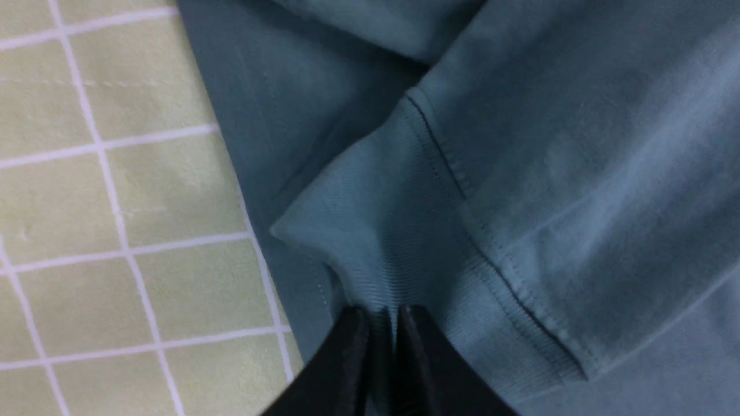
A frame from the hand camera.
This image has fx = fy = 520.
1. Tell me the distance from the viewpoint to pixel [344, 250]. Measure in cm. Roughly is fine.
14cm
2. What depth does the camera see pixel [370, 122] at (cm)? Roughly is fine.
16cm
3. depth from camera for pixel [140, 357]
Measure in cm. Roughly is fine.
20cm
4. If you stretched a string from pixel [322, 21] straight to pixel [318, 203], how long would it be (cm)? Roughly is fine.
5cm
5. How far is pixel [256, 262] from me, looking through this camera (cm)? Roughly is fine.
19cm
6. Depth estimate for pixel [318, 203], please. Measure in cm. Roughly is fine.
14cm
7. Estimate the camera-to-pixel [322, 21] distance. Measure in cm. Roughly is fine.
15cm
